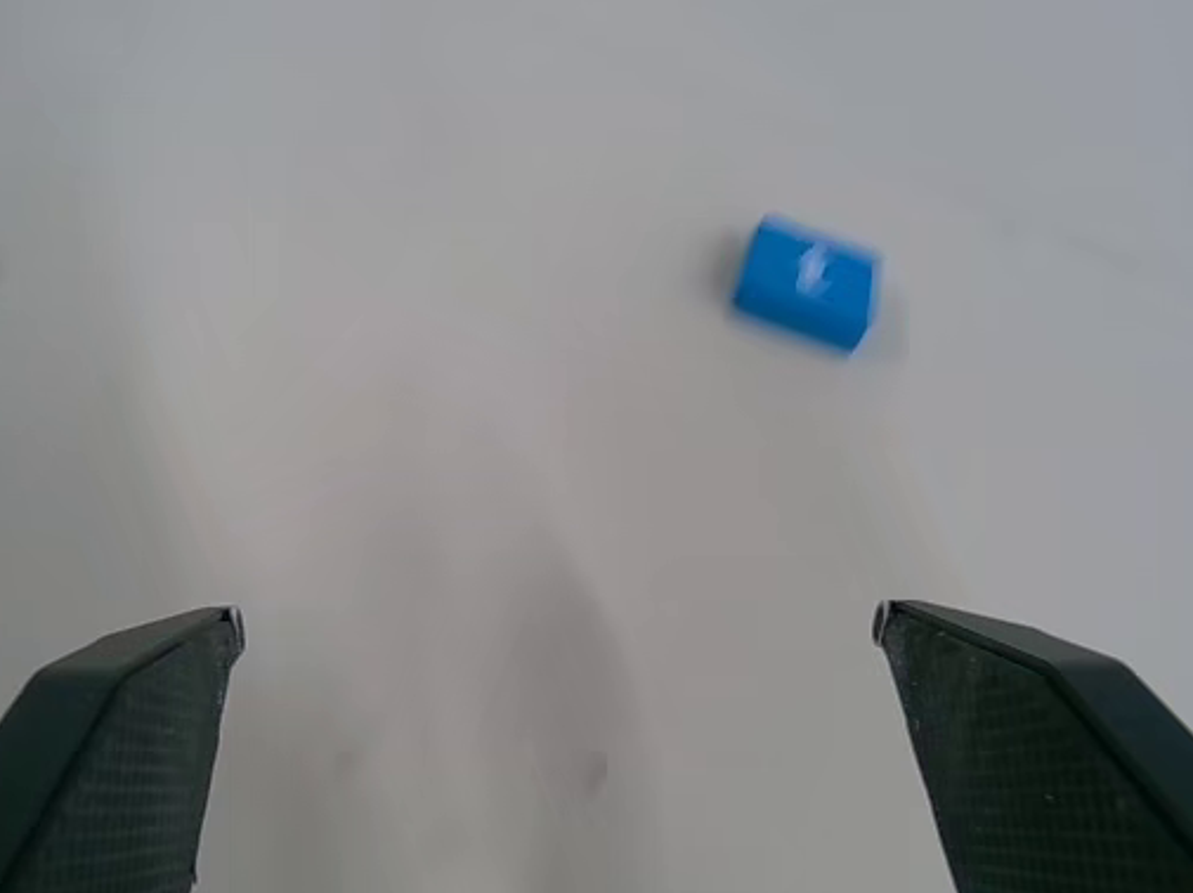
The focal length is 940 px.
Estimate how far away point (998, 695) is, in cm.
7.9
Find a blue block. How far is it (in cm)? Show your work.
Position in the image: (806, 279)
Opposite edges: (744, 259), (873, 306)
Size in pixels = sqrt((873 - 744)^2 + (306 - 259)^2) = 137 px
Real size ≈ 2.9 cm
Depth = focal length * real size / size in pixels = 940 * 2.9 / 137 = 19.9 cm
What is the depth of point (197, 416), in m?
0.168
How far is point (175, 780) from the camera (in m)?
0.085
